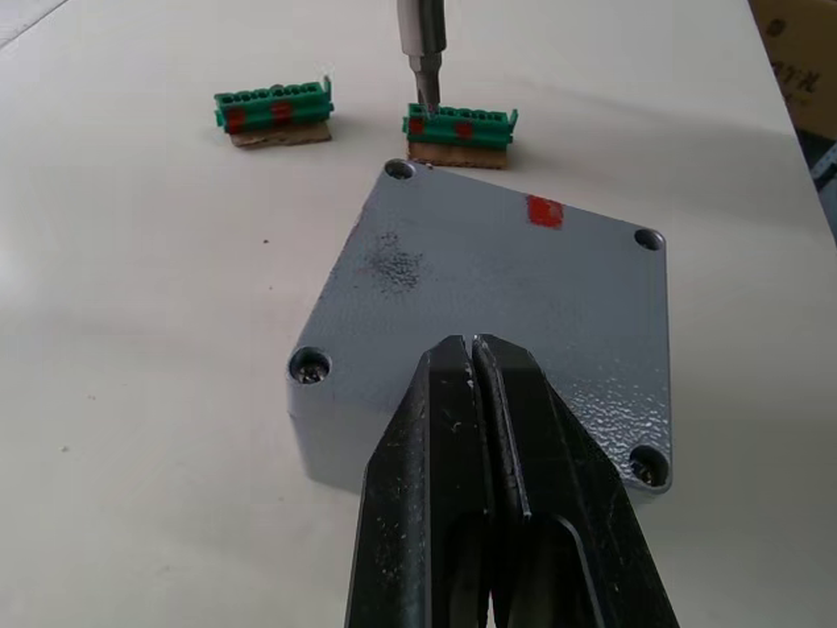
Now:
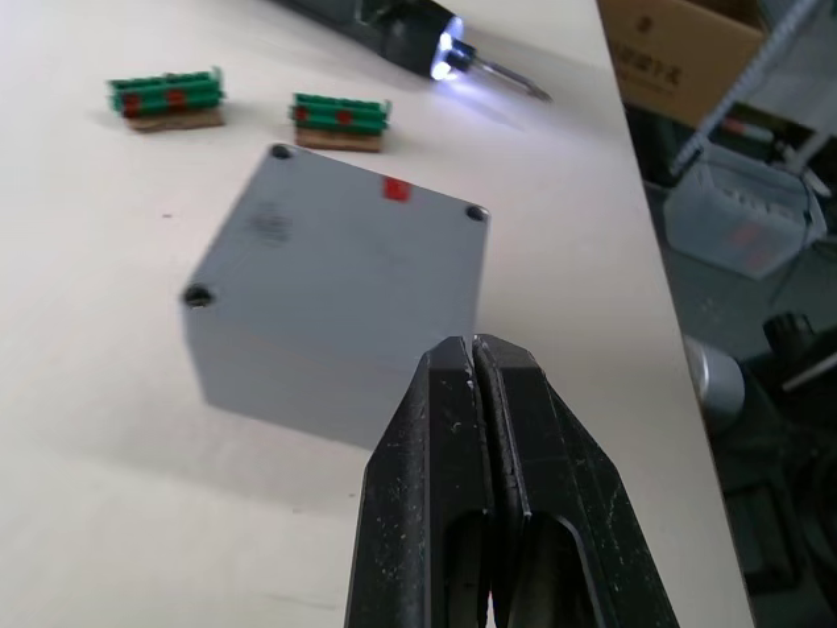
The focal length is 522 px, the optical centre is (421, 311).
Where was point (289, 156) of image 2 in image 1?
[409, 175]
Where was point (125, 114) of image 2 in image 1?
[228, 129]
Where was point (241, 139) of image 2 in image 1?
[351, 155]
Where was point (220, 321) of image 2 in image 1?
[329, 394]
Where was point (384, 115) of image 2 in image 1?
[510, 127]
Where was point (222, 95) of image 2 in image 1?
[332, 108]
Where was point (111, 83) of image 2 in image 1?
[217, 98]
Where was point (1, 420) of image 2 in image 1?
[75, 481]
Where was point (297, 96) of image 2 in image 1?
[411, 107]
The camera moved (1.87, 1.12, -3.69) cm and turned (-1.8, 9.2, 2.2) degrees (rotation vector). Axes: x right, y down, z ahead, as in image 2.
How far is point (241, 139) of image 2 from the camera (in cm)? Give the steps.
Match in image 1: (351, 155)
Lens distortion: small
Without the rotation = (351, 155) rotated by (1.8, -9.2, -2.2) degrees = (255, 135)
Shift in x = 255 - 241 = 14 px
Pixels from centre = 255 - 421 = -166 px
Depth = (focal length * move right - pixels from centre * move ahead) / shift = (522 * 1.87 - (-166) * (-3.69)) / 14 = (976.14 - 612.54) / 14 = 363.6 / 14 = 26.0 cm
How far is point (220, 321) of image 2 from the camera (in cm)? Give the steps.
Match in image 1: (329, 394)
Lens distortion: small
Without the rotation = (329, 394) rotated by (1.8, -9.2, -2.2) degrees = (243, 386)
Shift in y = 386 - 321 = 65 px
Pixels from centre = 386 - 311 = 75 px
Depth = (focal length * move down - pixels from centre * move ahead) / shift = (522 * 1.12 - 75 * (-3.69)) / 65 = (584.64 - (-276.75)) / 65 = 861.39 / 65 = 13.3 cm
